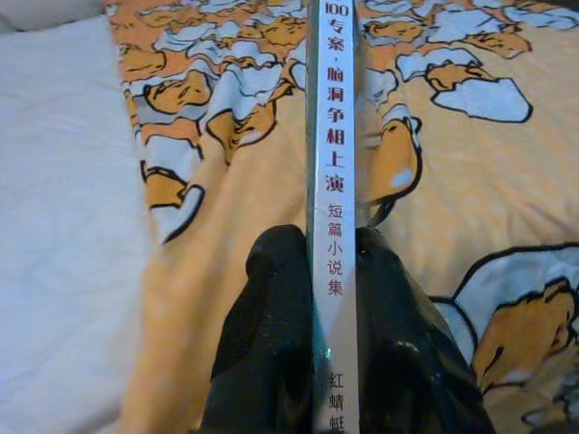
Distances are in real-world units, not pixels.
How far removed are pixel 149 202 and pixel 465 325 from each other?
1.012 ft

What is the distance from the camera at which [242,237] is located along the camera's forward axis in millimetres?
305

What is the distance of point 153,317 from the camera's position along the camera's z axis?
0.803ft

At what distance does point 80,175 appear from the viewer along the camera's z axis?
17.62 inches

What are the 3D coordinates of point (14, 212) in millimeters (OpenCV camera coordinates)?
(-311, -7, 407)

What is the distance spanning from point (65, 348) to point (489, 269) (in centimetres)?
35.1

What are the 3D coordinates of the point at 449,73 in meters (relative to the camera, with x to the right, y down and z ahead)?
(0.231, -0.214, 0.542)

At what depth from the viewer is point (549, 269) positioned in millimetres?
330

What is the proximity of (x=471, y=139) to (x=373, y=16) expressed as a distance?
0.518 m

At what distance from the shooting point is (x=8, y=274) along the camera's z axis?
1.126 feet

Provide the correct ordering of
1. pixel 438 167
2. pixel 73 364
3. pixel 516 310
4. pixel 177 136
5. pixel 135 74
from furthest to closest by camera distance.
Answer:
1. pixel 135 74
2. pixel 177 136
3. pixel 438 167
4. pixel 516 310
5. pixel 73 364

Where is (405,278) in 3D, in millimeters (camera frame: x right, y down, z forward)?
(23, 12, 74)

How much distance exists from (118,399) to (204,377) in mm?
71

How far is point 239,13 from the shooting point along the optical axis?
2.928 feet

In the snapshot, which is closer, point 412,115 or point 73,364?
point 73,364

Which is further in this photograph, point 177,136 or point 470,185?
point 177,136

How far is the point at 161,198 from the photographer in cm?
35.7

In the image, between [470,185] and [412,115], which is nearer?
[470,185]

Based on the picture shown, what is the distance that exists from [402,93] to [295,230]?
1.562 feet

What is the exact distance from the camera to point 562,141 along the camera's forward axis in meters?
0.411

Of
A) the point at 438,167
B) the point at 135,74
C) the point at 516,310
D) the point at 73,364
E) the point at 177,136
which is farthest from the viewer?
the point at 135,74

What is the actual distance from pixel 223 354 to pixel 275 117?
1.421ft

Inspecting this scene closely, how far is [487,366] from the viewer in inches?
13.22
